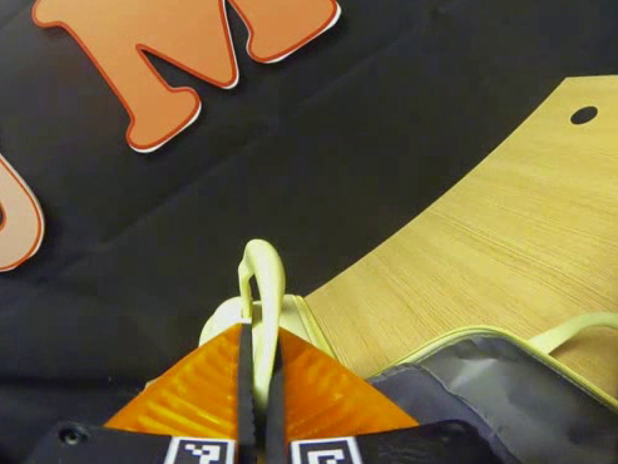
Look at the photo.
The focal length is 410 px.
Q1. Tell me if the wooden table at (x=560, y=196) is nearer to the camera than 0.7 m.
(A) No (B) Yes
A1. B

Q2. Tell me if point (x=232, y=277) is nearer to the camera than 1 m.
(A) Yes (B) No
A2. A

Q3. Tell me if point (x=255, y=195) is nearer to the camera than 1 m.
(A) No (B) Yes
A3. B

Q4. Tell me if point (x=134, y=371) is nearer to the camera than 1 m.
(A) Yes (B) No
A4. A

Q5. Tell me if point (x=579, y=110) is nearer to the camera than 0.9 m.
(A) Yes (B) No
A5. A

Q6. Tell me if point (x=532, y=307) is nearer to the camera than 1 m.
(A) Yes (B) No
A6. A

